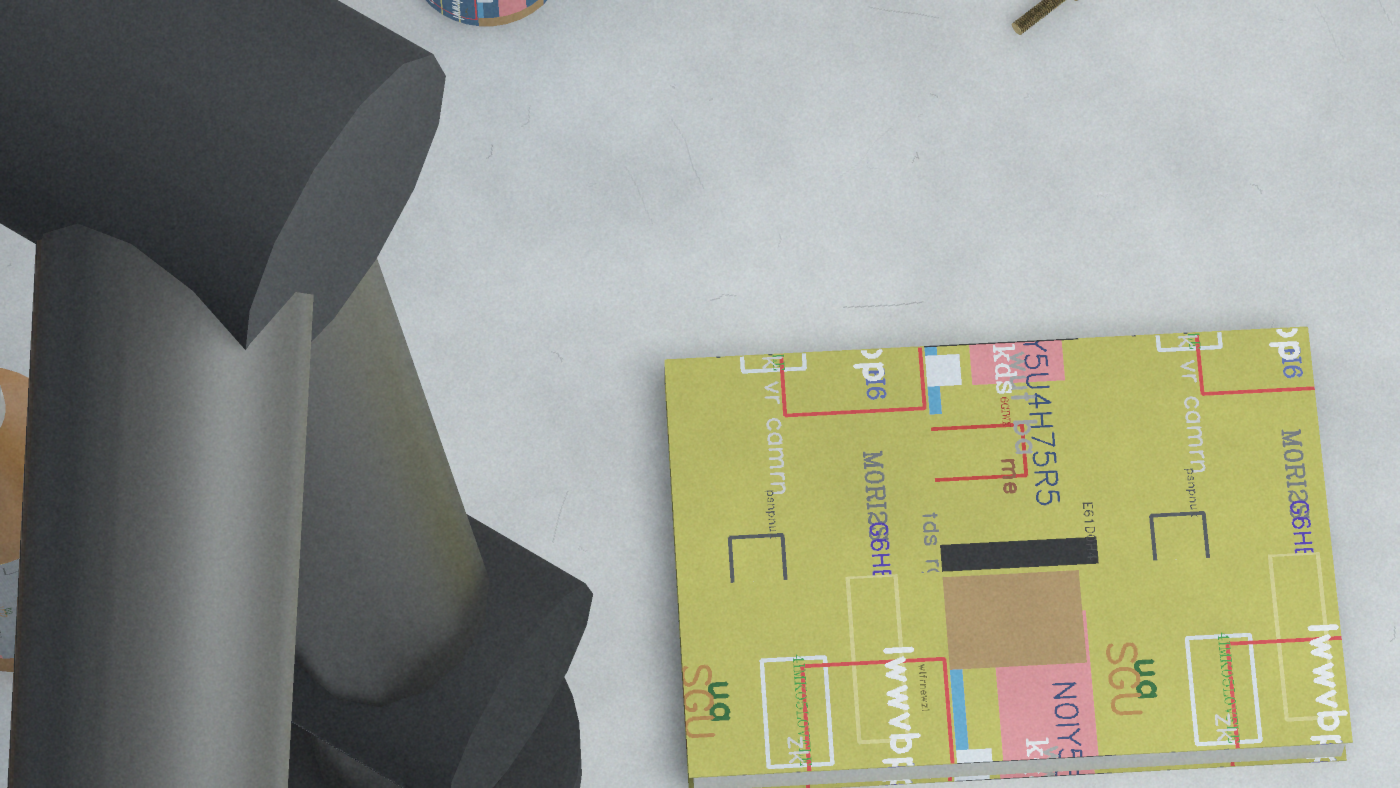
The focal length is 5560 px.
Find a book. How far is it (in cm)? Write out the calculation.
Position in the image: (1004, 561)
Opposite edges: (676, 577), (1330, 542)
Size in pixels = sqrt((1330 - 676)^2 + (577 - 542)^2) = 655 px
Actual size ≈ 24.4 cm
Distance from the camera = focal length * actual size / size in pixels = 5560 * 24.4 / 655 = 207.1 cm
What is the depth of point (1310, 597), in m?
2.060
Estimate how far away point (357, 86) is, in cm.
138.4
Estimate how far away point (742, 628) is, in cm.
205.5
